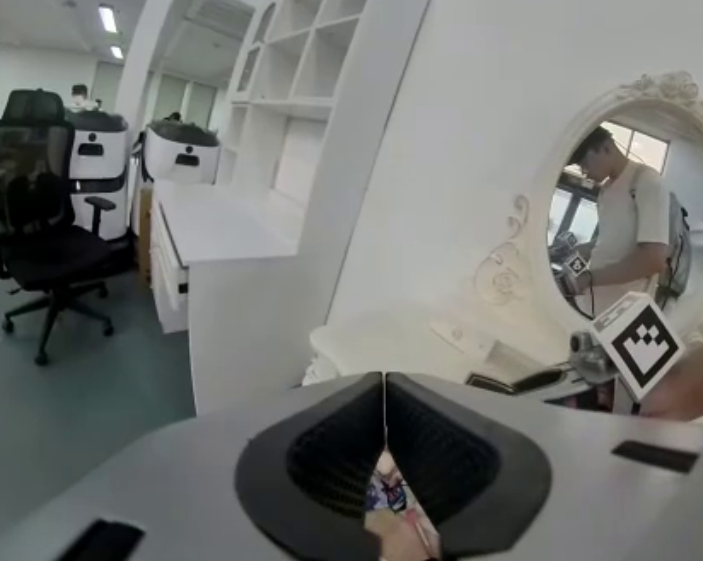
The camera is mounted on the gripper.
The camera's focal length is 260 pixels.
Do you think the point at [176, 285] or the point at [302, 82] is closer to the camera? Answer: The point at [176, 285]
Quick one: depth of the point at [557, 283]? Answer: 54.7 centimeters
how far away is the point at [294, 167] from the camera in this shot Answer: 127.8 centimeters
